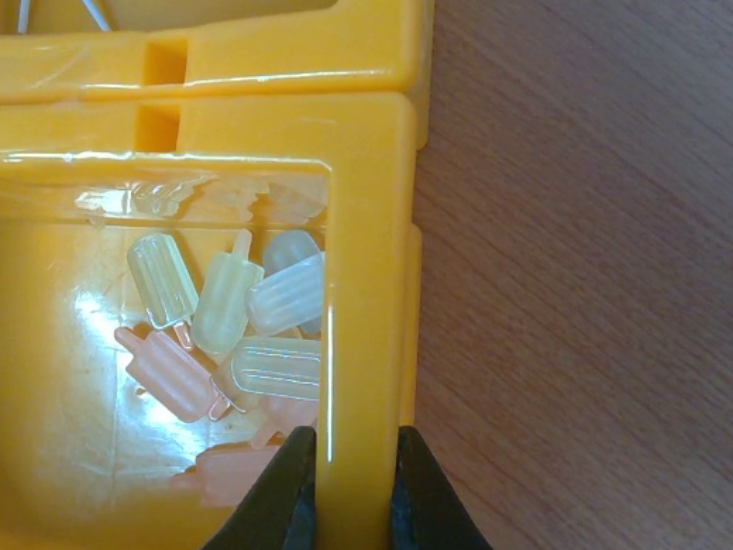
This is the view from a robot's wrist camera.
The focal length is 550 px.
> Does pixel column 61, row 236 fall at a range of less than 10 inches from the camera? (Y/N)
Y
> Judging by depth only, is pixel column 509, row 306 nearer to the viewer than pixel column 31, row 144? (Y/N)
N
> Which is the more distant of pixel column 660, row 28 and pixel column 148, row 117?
pixel column 660, row 28
> Does pixel column 546, row 241 appear deeper in the image than pixel column 289, row 102? (Y/N)
Y
> Measure the straight-line distance from pixel column 148, row 117 to pixel column 660, row 28. No need to be exact. Write numbers in words.
five inches
> So how far is pixel column 546, row 241 from pixel column 31, row 144? No need to be exact. Write numbers in words.
four inches
